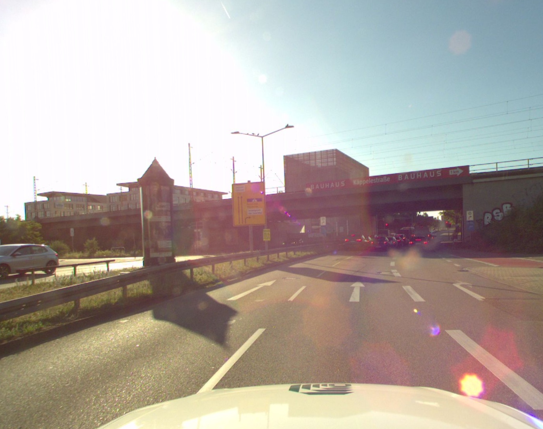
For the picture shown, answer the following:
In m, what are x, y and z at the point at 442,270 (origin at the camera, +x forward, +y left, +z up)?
(16.28, -7.72, -2.48)

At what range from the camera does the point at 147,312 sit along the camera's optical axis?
8.46 meters

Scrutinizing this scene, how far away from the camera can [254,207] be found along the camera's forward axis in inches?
1073

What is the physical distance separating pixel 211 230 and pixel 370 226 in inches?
1051

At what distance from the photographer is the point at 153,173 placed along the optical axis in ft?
63.1

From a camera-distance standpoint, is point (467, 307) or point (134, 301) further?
point (134, 301)

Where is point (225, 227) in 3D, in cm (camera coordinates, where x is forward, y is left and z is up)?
(5940, 673, -201)

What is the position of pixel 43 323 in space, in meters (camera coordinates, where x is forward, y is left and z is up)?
(6.60, 3.67, -1.77)

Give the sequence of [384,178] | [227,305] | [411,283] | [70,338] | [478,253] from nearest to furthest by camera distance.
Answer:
[70,338] < [227,305] < [411,283] < [478,253] < [384,178]

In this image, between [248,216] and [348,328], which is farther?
[248,216]

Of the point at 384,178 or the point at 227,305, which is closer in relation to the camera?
the point at 227,305

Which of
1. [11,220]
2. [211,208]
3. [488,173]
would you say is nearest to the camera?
[488,173]

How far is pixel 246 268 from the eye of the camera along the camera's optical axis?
1810 cm

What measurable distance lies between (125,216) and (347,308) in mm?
62944

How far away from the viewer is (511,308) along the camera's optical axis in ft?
24.2

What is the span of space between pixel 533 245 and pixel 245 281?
68.4 feet

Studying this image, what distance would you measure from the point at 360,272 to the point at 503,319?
414 inches

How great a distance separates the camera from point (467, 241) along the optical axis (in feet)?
108

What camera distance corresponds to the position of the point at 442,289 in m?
10.5

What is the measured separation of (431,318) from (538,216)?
25199 millimetres

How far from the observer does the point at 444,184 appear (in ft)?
117

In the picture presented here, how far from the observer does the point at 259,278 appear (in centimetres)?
1509

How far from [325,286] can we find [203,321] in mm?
5692
